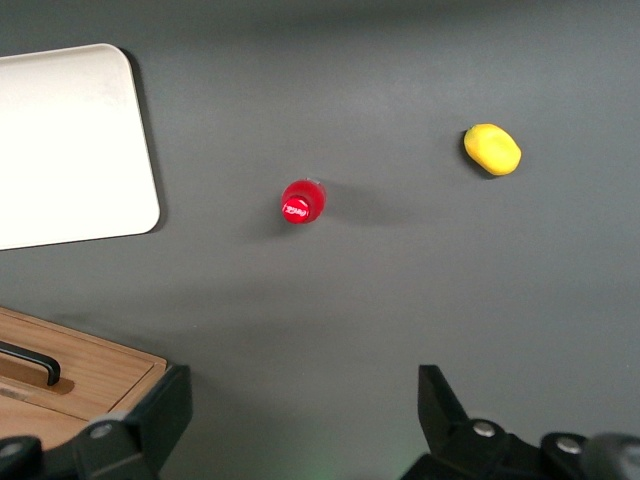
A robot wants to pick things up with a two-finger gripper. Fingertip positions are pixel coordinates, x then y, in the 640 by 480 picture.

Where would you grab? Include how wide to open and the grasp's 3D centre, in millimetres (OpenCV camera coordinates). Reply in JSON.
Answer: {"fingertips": [[470, 169], [507, 128]], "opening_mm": 74, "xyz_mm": [227, -127, 532]}

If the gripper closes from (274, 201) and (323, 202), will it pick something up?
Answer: Yes

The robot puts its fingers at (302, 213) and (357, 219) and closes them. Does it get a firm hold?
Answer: No

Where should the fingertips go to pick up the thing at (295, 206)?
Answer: [[264, 194], [335, 211]]

